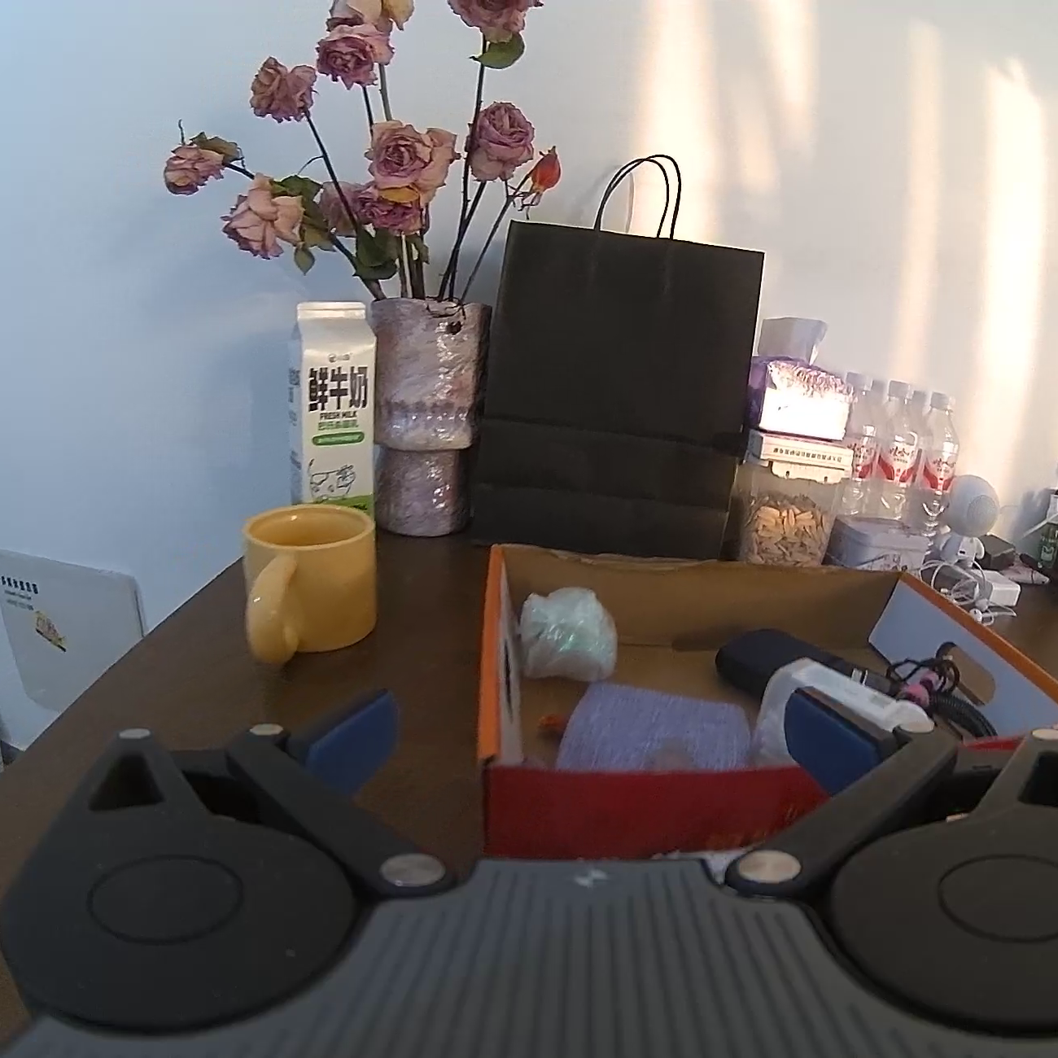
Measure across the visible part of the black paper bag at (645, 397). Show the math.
True size ≈ 25.9 cm
Opposite edges: (482, 380), (746, 409)
Size in pixels = √((746 - 482)² + (409 - 380)²) = 266 px
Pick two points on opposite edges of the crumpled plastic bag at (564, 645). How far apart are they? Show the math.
True size ≈ 5.6 cm
Opposite edges: (564, 588), (564, 679)
Size in pixels = 679 - 588 = 91 px
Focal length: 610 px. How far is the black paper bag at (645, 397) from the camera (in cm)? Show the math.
Depth = focal length × true size / size in pixels = 610 × 25.9 / 266 = 59.4 cm
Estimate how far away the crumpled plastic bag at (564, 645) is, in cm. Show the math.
Depth = focal length × true size / size in pixels = 610 × 5.6 / 91 = 37.5 cm
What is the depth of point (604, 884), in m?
0.057
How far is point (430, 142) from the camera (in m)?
0.416
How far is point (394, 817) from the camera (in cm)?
25.6
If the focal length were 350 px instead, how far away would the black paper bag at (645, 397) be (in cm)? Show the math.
Depth = focal length × true size / size in pixels = 350 × 25.9 / 266 = 34.1 cm
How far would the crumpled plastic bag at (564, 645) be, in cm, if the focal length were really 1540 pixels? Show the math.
Depth = focal length × true size / size in pixels = 1540 × 5.6 / 91 = 94.8 cm
